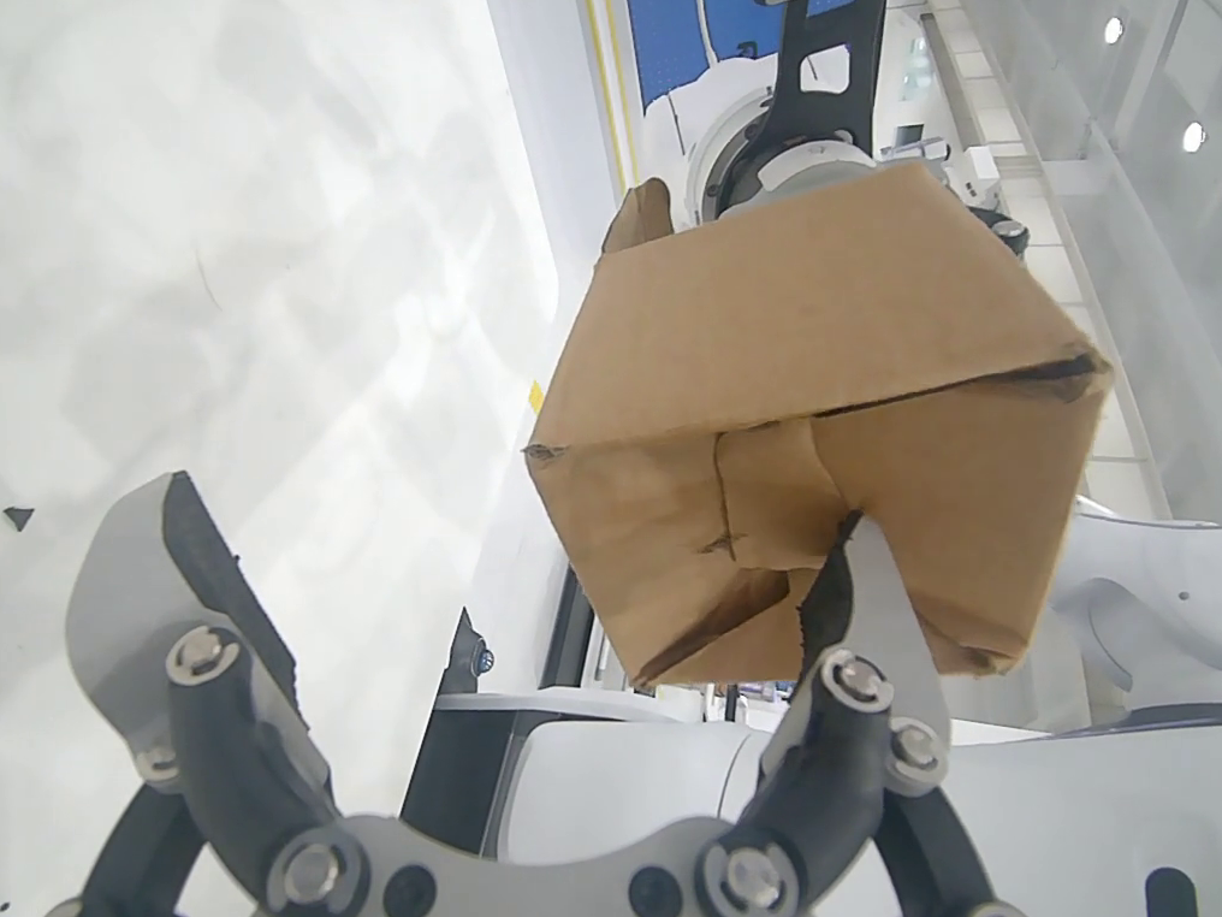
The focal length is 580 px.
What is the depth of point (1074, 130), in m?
4.55
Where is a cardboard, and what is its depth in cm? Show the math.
Pixel: (759, 374)
Endpoints: (534, 432), (1098, 414)
Size in the image = √((1098 - 534)² + (432 - 414)²) = 564 px
Physical size ≈ 8.2 cm
Distance from the camera = focal length · physical size / size in the image = 580 · 8.2 / 564 = 8.4 cm
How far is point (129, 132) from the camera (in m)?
0.18
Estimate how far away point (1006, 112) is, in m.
4.85
